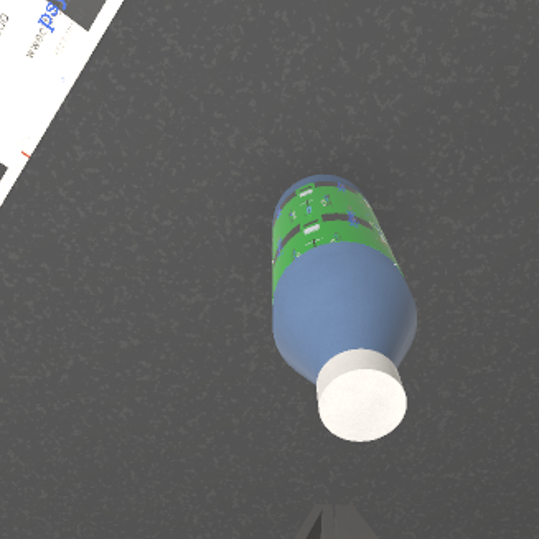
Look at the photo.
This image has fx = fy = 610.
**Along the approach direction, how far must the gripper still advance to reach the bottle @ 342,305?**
10.2 cm forward.

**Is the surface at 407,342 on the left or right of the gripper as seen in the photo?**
I'm going with right.

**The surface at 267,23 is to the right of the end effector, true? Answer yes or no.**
no

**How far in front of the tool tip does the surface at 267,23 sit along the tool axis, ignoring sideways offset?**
25.1 cm forward.

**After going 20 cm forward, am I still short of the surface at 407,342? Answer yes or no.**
no

